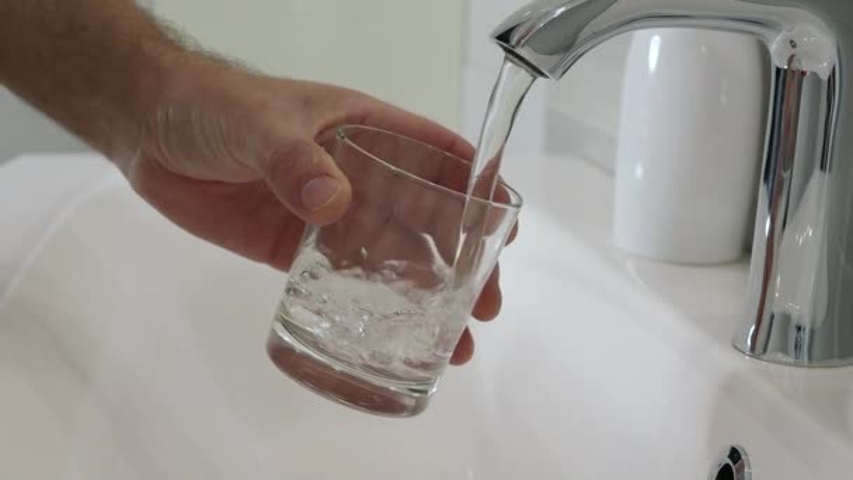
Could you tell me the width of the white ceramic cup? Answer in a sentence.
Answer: Measured across, the white ceramic cup comes to 66mm.
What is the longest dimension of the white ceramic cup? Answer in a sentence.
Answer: Physically, the white ceramic cup is about 106mm in length.
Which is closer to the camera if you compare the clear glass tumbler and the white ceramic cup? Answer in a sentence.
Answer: Looking at the clear glass tumbler and the white ceramic cup, the camera sits closer to the clear glass tumbler.
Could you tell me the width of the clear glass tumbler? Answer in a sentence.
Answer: The clear glass tumbler is roughly 65mm across.
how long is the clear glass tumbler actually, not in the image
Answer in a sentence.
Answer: A ruler laid along the clear glass tumbler would read about 96mm.
